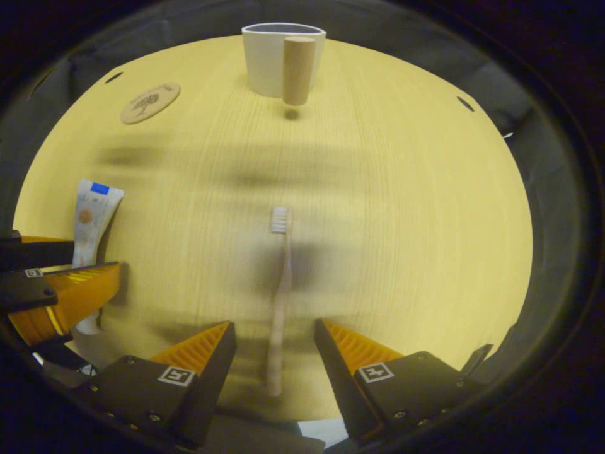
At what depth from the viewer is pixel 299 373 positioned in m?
0.124

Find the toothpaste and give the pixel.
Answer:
(92,233)

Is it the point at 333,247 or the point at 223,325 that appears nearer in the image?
the point at 223,325

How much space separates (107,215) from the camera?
0.115 meters

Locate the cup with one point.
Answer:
(276,60)

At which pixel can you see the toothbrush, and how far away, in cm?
[280,296], 13.5 cm

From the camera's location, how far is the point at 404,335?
0.141m

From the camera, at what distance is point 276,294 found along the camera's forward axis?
0.136 m

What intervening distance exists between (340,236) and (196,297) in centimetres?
12.2

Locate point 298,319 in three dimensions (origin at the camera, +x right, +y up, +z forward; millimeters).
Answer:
(-1, -77, 135)

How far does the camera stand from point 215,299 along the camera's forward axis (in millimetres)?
130

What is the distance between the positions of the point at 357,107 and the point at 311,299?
22.5cm

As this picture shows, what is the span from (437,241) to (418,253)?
0.029 metres

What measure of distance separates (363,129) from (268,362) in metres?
0.253

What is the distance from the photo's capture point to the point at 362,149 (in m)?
0.172

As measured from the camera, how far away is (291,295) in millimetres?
138

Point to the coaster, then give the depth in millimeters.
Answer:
(150, 103), 153 millimeters

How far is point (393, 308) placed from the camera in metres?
0.145

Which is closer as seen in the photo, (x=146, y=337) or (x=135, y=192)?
(x=146, y=337)

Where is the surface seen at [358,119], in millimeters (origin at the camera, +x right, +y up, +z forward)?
(64, 128, 181)
